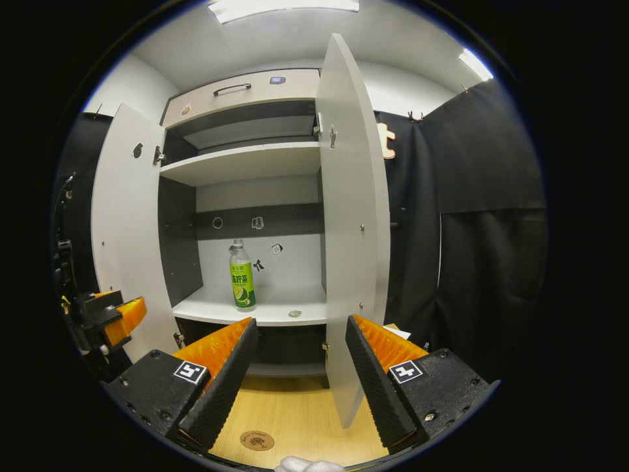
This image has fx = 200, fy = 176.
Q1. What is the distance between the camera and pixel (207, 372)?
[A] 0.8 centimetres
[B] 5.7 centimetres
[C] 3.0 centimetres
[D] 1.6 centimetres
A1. [B]

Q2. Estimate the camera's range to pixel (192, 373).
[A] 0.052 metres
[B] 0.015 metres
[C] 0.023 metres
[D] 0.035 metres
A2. [A]

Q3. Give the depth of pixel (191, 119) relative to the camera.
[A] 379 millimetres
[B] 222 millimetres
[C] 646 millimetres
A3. [A]

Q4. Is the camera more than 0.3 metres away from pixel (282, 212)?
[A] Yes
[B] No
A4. [A]

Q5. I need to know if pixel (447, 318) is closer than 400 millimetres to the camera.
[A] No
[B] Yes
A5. [A]

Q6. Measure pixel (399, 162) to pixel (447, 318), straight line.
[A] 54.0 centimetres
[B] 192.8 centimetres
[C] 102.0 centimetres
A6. [C]

